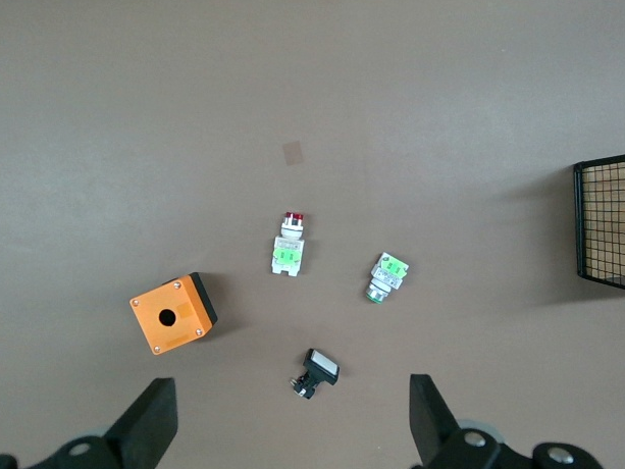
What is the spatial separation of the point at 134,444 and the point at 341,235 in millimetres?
434

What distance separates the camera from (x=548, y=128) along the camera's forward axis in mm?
519

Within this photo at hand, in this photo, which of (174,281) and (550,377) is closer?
(174,281)

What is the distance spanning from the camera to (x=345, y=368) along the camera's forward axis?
0.551m

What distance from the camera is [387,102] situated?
521 millimetres

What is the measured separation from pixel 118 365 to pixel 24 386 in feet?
0.454

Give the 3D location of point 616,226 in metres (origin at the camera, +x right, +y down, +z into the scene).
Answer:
(0.386, -0.010, 0.490)

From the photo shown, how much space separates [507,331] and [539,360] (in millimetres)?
63

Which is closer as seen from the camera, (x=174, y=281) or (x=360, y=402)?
(x=174, y=281)

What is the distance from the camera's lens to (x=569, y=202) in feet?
1.726

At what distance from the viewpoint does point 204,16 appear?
0.517 metres

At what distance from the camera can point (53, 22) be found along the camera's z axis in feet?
1.710

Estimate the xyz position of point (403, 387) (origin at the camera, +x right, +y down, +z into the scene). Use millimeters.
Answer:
(128, 216, 551)

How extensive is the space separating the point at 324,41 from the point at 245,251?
0.298m

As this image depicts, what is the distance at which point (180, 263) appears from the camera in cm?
54.4

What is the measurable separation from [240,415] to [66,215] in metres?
0.367

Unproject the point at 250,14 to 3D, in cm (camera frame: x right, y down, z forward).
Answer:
(-8.1, -28.7, 51.5)

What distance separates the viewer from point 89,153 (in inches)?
21.04

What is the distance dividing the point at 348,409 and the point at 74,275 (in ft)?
1.391

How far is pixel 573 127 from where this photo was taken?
1.700 ft
